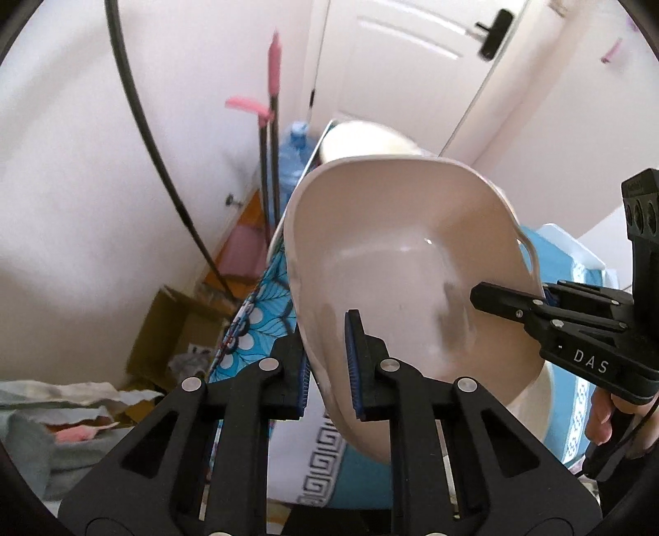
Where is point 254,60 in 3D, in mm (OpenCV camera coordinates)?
(-224, -599, 569)

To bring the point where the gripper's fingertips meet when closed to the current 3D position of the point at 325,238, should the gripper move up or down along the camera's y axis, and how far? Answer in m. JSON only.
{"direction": "up", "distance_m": 0.047}

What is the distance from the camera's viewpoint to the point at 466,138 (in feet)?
3.314

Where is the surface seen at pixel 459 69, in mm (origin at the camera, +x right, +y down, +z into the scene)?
(537, -782, 720)

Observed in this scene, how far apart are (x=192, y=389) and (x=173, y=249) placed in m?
0.737

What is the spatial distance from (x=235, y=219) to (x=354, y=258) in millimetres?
951

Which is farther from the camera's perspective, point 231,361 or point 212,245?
point 212,245

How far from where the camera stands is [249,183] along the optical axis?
1000 mm

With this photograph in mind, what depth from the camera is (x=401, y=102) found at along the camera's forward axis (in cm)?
99.3

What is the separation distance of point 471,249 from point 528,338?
0.072 meters

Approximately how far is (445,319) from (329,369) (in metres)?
0.086

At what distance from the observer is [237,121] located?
0.688 meters

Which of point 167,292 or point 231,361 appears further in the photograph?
point 167,292

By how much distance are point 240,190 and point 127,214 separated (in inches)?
22.25

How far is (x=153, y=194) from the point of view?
0.483 meters

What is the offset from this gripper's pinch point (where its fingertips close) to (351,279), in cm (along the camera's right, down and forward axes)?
(1.5, -2.2, 3.0)

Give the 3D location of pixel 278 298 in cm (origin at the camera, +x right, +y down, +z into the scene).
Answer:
(-3.9, 3.0, 19.7)

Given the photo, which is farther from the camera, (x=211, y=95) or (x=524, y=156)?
(x=524, y=156)

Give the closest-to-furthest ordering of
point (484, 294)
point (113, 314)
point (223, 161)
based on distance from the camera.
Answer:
point (484, 294), point (113, 314), point (223, 161)

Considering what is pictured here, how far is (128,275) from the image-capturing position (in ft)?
1.589

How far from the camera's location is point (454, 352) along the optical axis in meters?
0.151

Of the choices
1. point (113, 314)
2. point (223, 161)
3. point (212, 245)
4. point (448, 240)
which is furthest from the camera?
point (212, 245)

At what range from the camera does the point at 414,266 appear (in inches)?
6.70

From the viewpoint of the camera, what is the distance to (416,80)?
86.0 centimetres

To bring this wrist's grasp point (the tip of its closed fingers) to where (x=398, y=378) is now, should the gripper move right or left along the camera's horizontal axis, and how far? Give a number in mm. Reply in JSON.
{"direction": "right", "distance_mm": 21}

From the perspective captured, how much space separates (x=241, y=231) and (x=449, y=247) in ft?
3.079

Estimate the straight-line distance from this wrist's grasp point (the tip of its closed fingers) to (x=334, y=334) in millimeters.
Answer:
17
